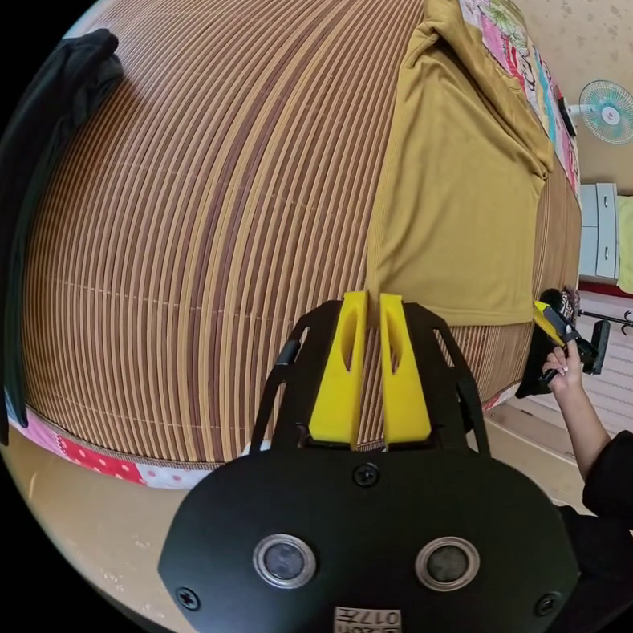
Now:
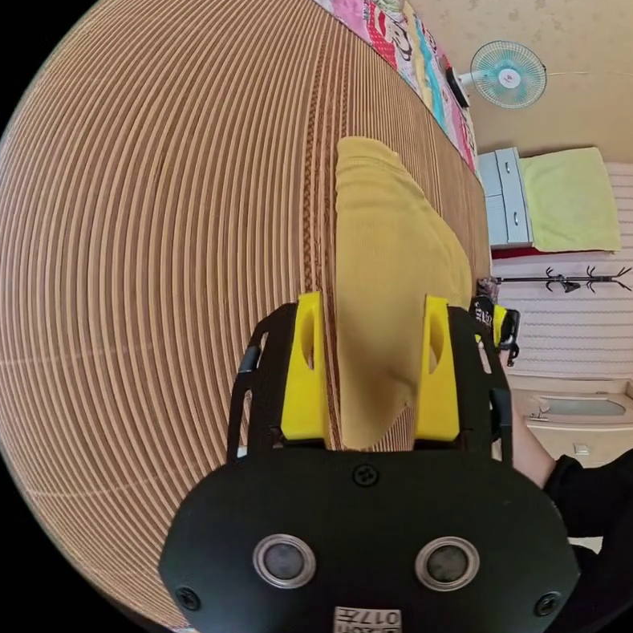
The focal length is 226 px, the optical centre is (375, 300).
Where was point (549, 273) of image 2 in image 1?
[626, 316]
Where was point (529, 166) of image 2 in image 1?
[625, 204]
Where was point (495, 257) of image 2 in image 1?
[581, 286]
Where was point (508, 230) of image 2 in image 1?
[597, 263]
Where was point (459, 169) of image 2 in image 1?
[564, 186]
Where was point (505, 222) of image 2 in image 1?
[596, 255]
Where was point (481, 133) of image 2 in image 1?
[586, 164]
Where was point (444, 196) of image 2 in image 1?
[552, 203]
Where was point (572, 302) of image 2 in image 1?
out of view
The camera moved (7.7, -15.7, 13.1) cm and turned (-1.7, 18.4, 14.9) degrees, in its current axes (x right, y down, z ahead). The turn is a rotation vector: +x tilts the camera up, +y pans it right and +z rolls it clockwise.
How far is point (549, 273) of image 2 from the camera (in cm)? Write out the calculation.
Match in image 1: (626, 316)
Lens distortion: too large to triangulate
Estimated depth ~ 164.7 cm
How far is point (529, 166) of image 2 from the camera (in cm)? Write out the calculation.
Match in image 1: (625, 204)
Lens distortion: too large to triangulate
Estimated depth ~ 144.6 cm
